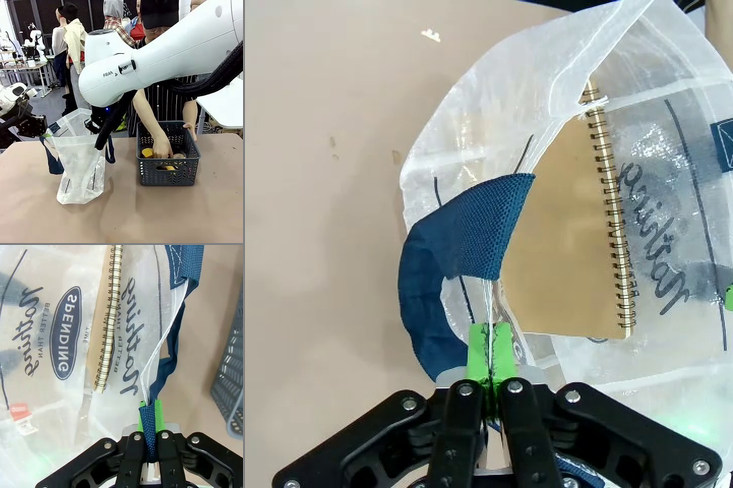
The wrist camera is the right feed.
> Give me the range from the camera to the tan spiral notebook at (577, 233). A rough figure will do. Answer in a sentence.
The tan spiral notebook at (577, 233) sits 9 inches from the camera.
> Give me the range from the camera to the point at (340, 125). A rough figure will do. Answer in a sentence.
The point at (340, 125) sits 12 inches from the camera.
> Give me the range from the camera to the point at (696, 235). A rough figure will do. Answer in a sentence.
The point at (696, 235) sits 8 inches from the camera.
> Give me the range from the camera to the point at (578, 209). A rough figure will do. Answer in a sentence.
The point at (578, 209) sits 9 inches from the camera.
